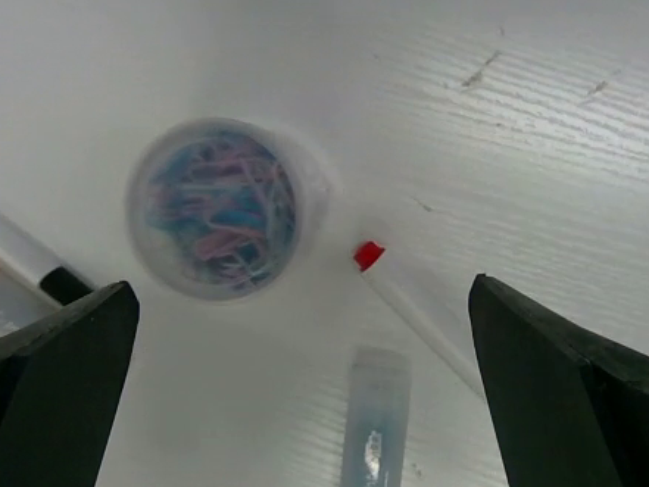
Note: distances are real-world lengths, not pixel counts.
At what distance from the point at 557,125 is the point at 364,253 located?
0.09m

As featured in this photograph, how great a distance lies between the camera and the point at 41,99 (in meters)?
0.24

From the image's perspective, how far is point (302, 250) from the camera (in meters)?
0.23

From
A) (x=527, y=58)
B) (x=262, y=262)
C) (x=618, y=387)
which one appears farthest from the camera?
(x=527, y=58)

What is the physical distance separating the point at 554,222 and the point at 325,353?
0.10m

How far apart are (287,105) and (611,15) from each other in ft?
0.41

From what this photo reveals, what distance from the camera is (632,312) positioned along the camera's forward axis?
220mm

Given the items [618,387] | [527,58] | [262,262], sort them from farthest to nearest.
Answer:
1. [527,58]
2. [262,262]
3. [618,387]

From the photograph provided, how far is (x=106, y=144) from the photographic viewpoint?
236 millimetres

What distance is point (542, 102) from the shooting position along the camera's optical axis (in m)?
0.21

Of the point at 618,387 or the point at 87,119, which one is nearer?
the point at 618,387

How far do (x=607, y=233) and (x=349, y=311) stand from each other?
10.2 cm

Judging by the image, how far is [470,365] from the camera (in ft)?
0.75

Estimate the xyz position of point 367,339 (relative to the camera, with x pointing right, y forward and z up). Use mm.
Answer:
(17, 233, -38)

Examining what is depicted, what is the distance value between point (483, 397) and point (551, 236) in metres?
0.07

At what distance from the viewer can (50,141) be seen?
0.24 m

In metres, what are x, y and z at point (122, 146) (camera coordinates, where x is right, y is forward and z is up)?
(-0.082, 0.235, 0.040)

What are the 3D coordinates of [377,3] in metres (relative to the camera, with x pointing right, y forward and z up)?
(0.020, 0.216, 0.091)

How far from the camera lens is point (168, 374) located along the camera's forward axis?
0.24 meters

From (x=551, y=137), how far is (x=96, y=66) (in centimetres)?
18.1

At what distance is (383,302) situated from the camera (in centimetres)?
23.1

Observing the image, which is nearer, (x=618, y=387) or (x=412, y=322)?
(x=618, y=387)
